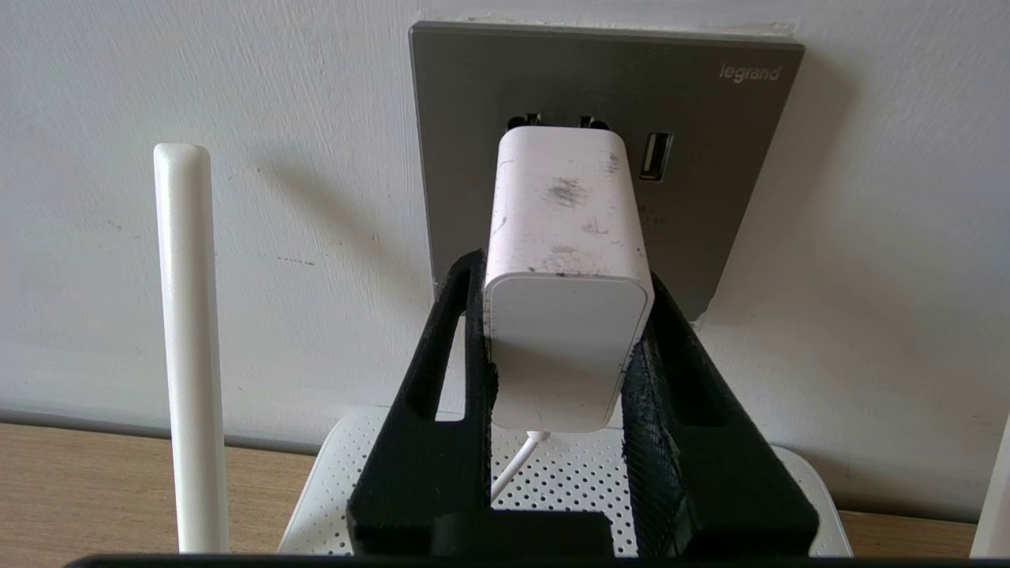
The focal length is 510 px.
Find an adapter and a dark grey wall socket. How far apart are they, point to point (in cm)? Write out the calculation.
Adapter: pixel (568, 236), depth ≈ 9.7 cm
Dark grey wall socket: pixel (709, 198), depth ≈ 14.7 cm
Difference in the image plane ≈ 4.9 cm
Depth difference = 14.7 − 9.7 = 5.0 cm
Total distance = √(difference in the image plane² + depth difference²) = √(4.9² + 5.0²) = 7.0 cm
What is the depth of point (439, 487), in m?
0.071
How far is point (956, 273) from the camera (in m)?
0.176
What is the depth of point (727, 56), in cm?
12.3
